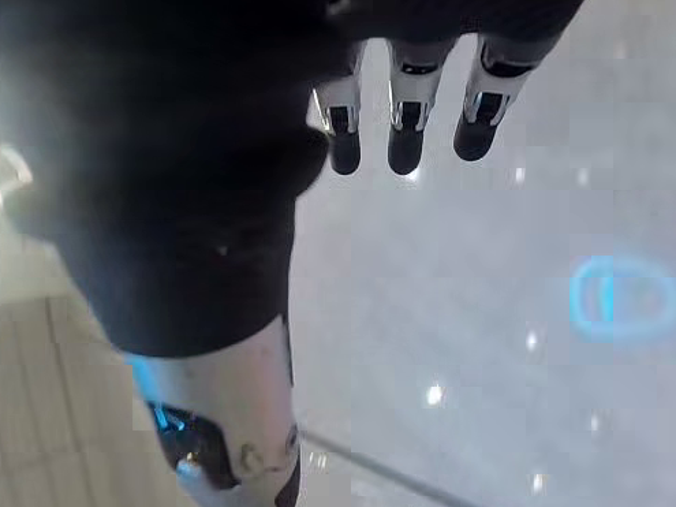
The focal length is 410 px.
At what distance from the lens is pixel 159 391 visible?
0.066m

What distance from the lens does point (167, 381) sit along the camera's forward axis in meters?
0.064

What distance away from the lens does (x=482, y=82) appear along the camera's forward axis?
126 millimetres

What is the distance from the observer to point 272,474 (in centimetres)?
7.7

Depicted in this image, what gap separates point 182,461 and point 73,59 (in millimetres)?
62

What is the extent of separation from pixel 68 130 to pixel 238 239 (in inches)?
0.90

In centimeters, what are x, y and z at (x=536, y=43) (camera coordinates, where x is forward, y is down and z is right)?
(8.1, -4.1, 3.8)

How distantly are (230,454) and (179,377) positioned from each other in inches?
0.72

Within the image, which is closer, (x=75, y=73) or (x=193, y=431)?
(x=75, y=73)

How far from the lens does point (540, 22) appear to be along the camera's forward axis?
67 mm

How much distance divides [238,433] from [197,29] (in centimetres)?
6.0

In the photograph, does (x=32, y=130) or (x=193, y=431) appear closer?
(x=32, y=130)

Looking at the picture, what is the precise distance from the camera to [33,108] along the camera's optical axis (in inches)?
1.80

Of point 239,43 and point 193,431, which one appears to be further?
point 193,431

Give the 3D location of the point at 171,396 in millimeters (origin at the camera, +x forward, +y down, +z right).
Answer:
(65, 23, -27)

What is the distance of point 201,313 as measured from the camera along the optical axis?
60 millimetres

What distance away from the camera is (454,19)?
0.061m

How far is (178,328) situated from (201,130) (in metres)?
0.029

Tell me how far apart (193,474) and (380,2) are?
80 mm

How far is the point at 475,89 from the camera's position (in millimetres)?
133

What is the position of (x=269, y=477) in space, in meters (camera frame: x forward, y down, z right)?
(0.077, 0.043, -0.013)
